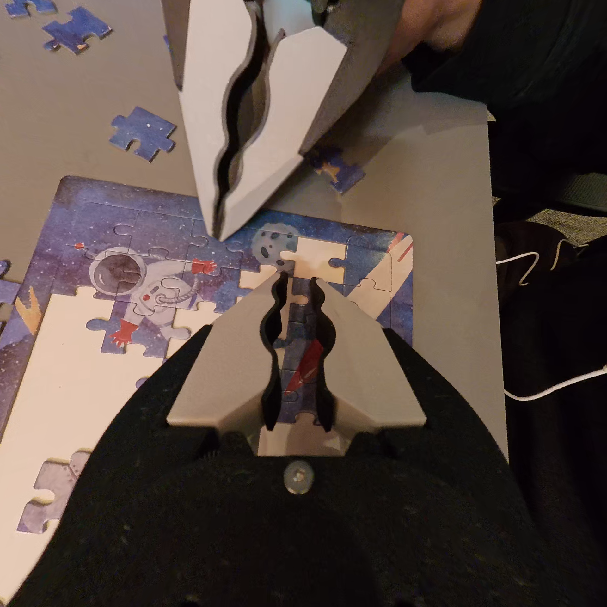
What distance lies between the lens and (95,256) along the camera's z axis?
0.460ft

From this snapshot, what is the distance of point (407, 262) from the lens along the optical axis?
168mm

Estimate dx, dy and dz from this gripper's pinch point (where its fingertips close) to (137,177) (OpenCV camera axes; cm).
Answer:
(-10.0, -6.2, 0.1)

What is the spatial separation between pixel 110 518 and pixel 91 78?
0.788 ft

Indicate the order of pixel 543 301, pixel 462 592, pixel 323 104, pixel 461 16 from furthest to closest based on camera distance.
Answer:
pixel 543 301 → pixel 461 16 → pixel 323 104 → pixel 462 592

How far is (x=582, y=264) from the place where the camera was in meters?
0.207

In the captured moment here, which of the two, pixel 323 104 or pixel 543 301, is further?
pixel 543 301

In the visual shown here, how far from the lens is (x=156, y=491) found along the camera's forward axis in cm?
4.8

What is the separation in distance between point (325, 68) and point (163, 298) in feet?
0.430

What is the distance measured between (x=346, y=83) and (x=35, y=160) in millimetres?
178

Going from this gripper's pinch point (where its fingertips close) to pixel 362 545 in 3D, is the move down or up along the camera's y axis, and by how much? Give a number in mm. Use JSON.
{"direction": "down", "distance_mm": 54}

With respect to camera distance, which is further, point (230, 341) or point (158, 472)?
point (230, 341)

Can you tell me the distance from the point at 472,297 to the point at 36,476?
0.832 feet

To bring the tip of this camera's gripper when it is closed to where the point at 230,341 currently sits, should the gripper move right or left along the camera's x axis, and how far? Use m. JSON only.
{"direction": "left", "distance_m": 0.025}

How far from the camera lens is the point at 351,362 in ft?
0.265

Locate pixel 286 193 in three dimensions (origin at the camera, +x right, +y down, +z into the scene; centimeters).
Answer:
(-1.1, -7.2, 16.6)

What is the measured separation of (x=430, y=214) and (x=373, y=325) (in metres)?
0.126

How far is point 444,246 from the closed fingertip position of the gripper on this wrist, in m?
0.103

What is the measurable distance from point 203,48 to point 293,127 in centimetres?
4.5

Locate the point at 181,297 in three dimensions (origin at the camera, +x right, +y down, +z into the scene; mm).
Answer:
(-68, -3, 142)

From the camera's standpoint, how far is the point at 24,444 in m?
0.117

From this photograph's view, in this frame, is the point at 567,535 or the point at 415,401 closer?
the point at 415,401

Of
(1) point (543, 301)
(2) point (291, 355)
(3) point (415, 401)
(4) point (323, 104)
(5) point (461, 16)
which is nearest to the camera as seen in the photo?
(3) point (415, 401)

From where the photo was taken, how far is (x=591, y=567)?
140 mm

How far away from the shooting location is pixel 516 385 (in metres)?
0.183

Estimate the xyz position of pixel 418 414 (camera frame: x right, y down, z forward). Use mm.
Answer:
(30, 29, 66)

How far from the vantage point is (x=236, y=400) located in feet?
0.226
